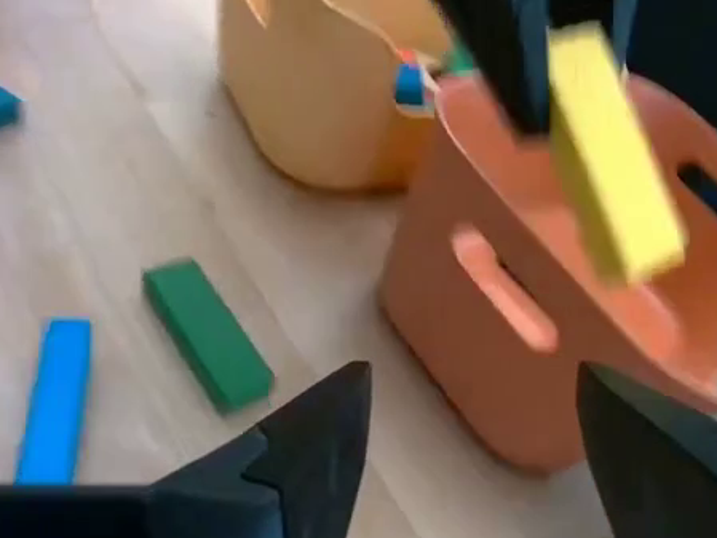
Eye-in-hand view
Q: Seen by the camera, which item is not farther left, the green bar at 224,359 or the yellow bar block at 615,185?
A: the yellow bar block
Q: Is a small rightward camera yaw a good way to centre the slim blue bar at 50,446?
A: no
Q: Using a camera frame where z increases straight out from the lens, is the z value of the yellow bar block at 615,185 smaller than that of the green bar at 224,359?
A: yes
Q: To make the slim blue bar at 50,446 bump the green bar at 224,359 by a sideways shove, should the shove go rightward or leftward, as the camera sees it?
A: rightward
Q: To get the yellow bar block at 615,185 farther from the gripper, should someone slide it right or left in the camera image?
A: right
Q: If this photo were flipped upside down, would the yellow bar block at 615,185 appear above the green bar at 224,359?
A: no
